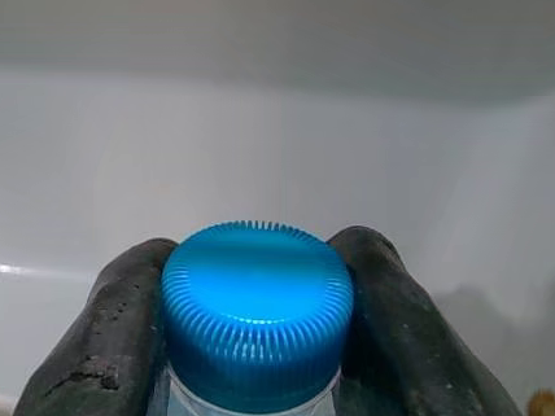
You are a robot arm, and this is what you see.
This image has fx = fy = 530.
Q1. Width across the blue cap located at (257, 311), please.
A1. 2.6 centimetres

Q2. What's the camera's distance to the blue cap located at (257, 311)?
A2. 7.2 centimetres

